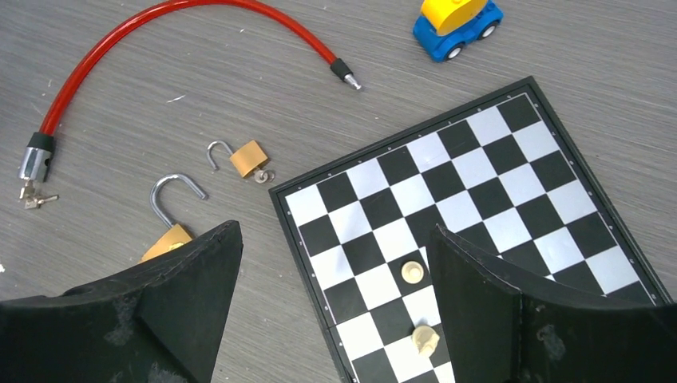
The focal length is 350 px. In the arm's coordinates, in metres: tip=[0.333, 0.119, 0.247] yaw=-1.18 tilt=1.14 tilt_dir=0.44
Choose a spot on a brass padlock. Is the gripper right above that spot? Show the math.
Brass padlock: pixel (177, 237)
Spot straight below the gripper: (359, 260)
Offset right in the image ≈ -0.204 m
Offset up in the image ≈ 0.027 m
Image right, in the arm's axes = (cos(yaw), sin(yaw)) = (cos(-1.18), sin(-1.18)) = (0.381, -0.925)
Image up, in the arm's axes = (-sin(yaw), cos(yaw)) = (0.925, 0.381)
Move = offset right × image right + offset up × image up = -0.204 × (0.381, -0.925) + 0.027 × (0.925, 0.381) = (-0.053, 0.199) m
Goal = tip + move = (0.333, 0.119) + (-0.053, 0.199) = (0.280, 0.318) m
Length of the move = √((-0.053)² + 0.199²) = 0.206 m
Lined up (within 0.02 m)? 0.206 ≥ 0.02, so no
